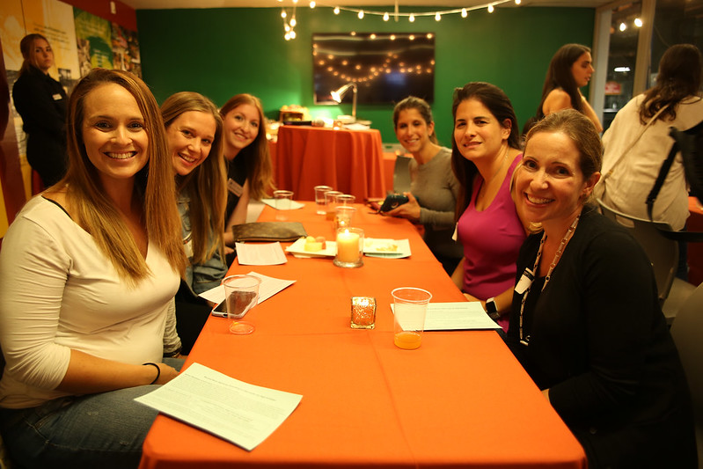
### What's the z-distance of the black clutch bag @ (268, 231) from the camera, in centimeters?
177.6cm from the camera.

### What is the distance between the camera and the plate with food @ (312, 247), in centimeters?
The camera is 163.5cm from the plate with food @ (312, 247).

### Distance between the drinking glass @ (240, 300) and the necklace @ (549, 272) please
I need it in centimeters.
They're about 57.6cm apart.

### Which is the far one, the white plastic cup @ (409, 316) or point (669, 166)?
It's point (669, 166).

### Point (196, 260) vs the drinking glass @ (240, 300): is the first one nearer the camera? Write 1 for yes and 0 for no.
0

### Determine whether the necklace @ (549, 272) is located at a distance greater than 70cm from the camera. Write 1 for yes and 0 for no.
1

